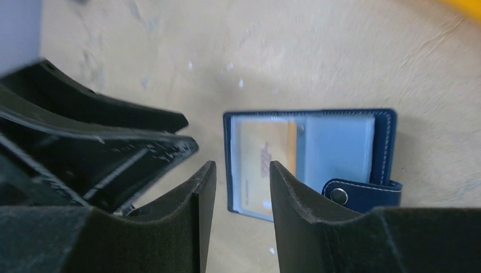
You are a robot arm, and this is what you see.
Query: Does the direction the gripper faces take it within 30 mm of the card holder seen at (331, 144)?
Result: no
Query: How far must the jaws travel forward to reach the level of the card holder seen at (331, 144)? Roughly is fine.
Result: roughly 19 mm
